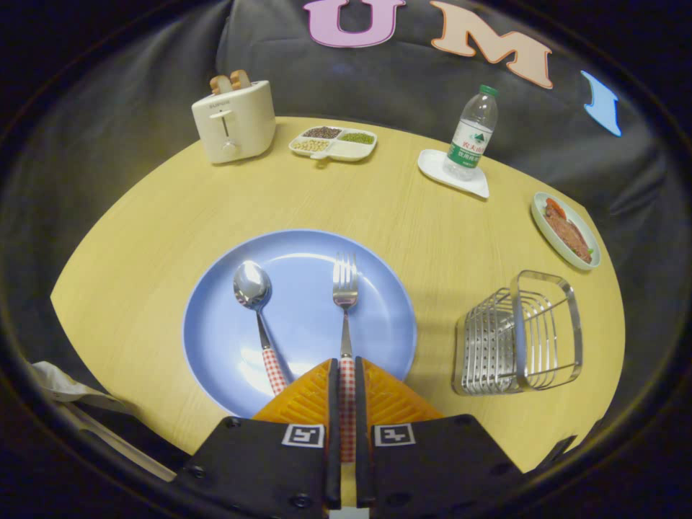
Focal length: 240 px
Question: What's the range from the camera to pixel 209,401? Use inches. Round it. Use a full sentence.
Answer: The camera is separated from pixel 209,401 by 6 inches.

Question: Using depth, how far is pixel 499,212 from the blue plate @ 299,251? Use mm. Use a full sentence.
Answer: Between pixel 499,212 and the blue plate @ 299,251, the distance is 327 millimeters.

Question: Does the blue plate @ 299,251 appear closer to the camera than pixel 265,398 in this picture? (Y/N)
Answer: N

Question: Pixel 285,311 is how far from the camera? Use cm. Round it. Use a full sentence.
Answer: The estimated depth of pixel 285,311 from the camera is 21 centimeters.

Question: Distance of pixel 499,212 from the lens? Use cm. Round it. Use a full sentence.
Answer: Measured from the camera, pixel 499,212 is 33 centimeters away.

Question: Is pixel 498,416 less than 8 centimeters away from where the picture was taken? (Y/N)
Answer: N

